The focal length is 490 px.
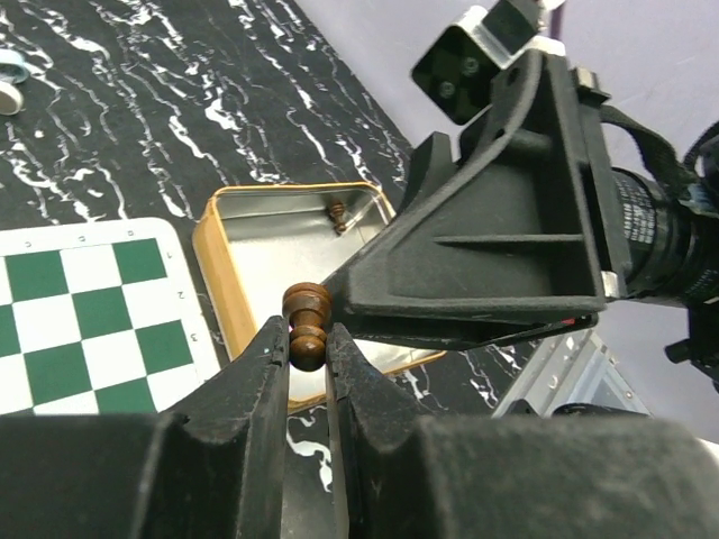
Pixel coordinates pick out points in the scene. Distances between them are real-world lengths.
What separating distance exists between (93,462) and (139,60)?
1.743ft

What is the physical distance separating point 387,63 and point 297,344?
594mm

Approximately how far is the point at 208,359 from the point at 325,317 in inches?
9.98

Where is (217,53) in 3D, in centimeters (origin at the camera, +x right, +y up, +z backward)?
(-15.9, 24.2, -53.1)

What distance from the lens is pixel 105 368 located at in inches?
12.78

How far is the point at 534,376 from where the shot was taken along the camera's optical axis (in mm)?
575

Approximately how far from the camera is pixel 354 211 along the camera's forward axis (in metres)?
0.51

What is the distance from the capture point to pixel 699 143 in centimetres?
22.0

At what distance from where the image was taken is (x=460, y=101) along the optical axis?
0.25 metres

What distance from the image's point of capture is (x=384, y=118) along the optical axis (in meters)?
0.65

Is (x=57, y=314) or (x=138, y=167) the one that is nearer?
(x=57, y=314)

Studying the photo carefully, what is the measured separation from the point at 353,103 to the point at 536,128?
47.7cm

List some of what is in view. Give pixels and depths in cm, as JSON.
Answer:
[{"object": "dark pawn", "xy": [306, 321], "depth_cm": 14.3}]

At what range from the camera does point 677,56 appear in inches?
18.86

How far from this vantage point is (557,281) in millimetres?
165

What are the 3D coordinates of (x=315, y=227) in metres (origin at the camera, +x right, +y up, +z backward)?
(-0.045, 0.042, -0.488)

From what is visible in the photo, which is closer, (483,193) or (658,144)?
(483,193)

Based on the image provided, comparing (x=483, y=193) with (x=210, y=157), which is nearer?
(x=483, y=193)
